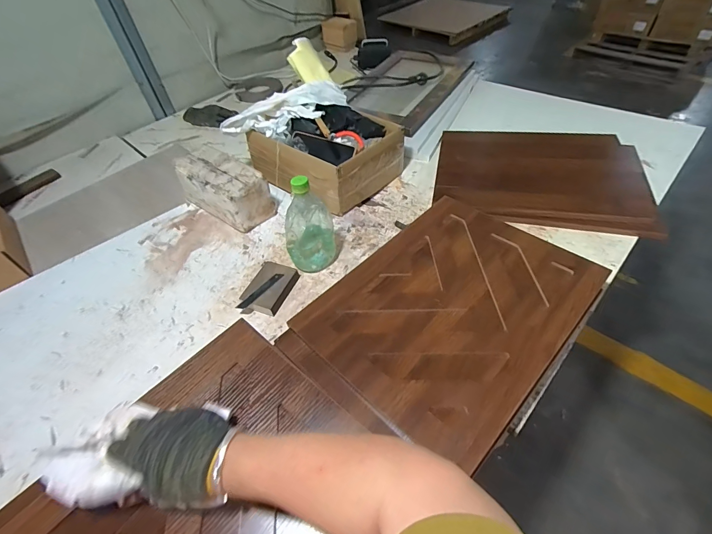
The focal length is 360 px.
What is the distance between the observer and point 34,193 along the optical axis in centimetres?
109.1

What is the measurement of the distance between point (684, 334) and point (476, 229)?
5.360ft

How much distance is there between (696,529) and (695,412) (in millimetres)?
464

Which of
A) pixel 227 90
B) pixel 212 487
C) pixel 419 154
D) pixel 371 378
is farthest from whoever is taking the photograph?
pixel 227 90

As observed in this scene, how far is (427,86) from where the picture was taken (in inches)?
45.43

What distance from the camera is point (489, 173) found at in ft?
2.96

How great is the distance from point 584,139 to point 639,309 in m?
1.33

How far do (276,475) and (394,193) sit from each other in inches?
27.92

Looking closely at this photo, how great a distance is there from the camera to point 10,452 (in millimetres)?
537

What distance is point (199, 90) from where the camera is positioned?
1.30 metres

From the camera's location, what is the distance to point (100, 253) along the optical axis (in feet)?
2.70

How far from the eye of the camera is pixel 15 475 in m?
0.51

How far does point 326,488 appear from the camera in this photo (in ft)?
0.89

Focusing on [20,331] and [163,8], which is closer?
[20,331]

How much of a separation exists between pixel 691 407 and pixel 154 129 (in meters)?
2.23

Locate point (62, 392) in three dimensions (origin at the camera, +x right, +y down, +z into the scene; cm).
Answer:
(-48.9, 21.0, 59.5)

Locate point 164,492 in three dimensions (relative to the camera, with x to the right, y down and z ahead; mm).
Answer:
(-185, 218, 344)

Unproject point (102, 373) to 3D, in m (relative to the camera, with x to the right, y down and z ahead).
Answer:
(-0.434, 0.182, 0.612)

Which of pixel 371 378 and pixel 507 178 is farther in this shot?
pixel 507 178

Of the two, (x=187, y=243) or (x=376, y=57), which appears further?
(x=376, y=57)

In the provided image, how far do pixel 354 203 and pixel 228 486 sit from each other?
2.082 feet

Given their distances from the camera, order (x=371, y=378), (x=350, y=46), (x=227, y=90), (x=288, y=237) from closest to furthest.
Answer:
(x=371, y=378) → (x=288, y=237) → (x=227, y=90) → (x=350, y=46)

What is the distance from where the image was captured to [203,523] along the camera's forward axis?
37.5cm
